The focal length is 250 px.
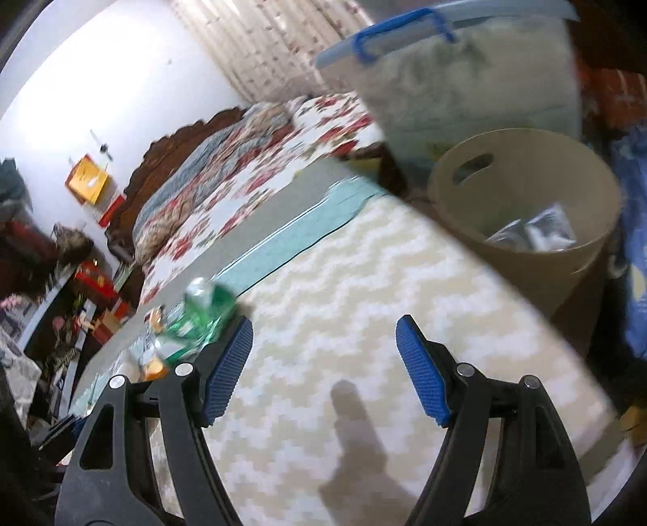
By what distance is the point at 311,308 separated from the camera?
20.0 cm

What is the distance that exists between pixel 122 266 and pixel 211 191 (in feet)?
4.100

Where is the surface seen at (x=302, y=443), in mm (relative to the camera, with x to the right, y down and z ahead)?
(-13, 110, 121)

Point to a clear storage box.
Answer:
[465,81]

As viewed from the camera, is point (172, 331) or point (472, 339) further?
point (172, 331)

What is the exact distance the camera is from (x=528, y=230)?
0.809 ft

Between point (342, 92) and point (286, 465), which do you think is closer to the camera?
point (286, 465)

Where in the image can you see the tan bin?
[526,227]

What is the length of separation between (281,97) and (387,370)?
195.7cm

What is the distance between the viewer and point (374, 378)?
132 mm

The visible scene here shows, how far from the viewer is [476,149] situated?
256mm

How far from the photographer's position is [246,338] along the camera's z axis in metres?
0.106

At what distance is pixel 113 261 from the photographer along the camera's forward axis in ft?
5.766

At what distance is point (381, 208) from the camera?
0.778ft

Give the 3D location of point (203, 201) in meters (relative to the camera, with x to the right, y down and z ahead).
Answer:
(-0.679, -0.334, 1.273)

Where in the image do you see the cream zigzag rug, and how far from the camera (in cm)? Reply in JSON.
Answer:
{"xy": [364, 291], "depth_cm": 18.2}

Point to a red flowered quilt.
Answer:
(251,178)

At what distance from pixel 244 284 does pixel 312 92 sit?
1.556m

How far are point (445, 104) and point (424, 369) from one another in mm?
366

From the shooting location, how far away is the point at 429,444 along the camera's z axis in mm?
89

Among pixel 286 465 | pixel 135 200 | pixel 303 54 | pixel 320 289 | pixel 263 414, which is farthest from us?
pixel 135 200
